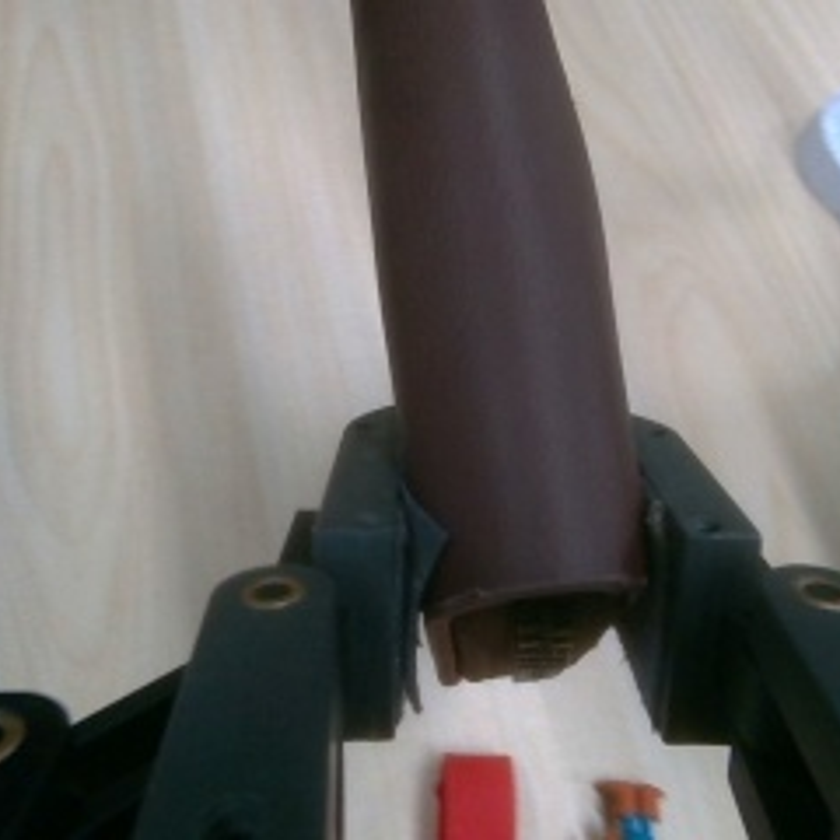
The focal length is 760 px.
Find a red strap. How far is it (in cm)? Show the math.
Pixel: (477, 792)
Edges: (442, 798), (512, 798)
Apparent size = 512 - 442 = 70 px
True size ≈ 1.6 cm
Distance from the camera = focal length * true size / apparent size = 760 * 1.6 / 70 = 17.4 cm
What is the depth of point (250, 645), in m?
0.061
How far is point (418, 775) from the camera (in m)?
0.183
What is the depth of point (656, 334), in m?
0.247
